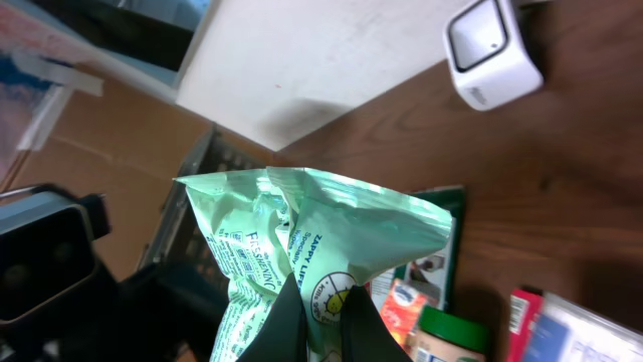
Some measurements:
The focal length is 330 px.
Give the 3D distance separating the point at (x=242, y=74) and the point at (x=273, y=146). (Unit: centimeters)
Around 34.4 cm
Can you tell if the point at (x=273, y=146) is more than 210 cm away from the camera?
No
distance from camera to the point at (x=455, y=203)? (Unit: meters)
Around 0.421 m
